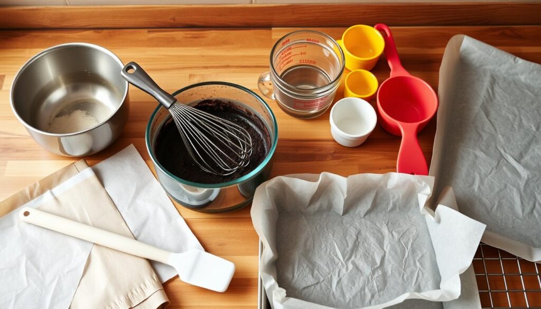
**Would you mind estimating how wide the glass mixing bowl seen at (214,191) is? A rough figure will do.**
17 cm wide.

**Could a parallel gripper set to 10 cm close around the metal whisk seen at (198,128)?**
Yes

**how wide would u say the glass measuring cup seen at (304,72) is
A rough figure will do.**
Probably around 10 cm.

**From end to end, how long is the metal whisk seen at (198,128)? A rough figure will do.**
It's 21 cm long.

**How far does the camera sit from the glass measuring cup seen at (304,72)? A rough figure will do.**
The glass measuring cup seen at (304,72) sits about 110 cm away.

